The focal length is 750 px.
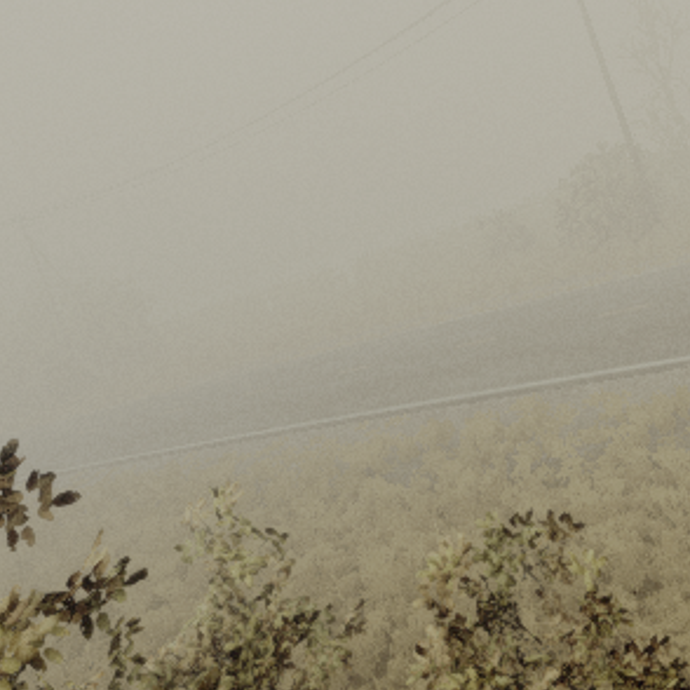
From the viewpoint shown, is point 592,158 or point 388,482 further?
point 592,158

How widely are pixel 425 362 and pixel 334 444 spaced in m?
4.34

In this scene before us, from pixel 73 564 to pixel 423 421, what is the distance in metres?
8.87

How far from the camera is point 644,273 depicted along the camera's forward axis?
22468 millimetres

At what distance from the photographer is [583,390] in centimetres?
1663

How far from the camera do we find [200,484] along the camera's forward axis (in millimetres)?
21591

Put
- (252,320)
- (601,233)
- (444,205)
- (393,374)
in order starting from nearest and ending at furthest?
(393,374)
(601,233)
(252,320)
(444,205)

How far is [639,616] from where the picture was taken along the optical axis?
988 cm

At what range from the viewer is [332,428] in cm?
2220

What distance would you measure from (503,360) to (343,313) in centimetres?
1814

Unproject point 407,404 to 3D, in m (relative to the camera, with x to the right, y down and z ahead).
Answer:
(1.79, 1.52, 20.76)

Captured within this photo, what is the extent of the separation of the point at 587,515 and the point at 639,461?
1.92 meters

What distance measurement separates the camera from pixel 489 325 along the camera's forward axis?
2429cm

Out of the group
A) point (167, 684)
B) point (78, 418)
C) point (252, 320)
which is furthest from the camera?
point (252, 320)

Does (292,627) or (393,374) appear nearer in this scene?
(292,627)

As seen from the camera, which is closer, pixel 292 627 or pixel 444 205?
pixel 292 627

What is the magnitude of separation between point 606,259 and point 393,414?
10684 mm

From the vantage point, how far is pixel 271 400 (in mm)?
27466
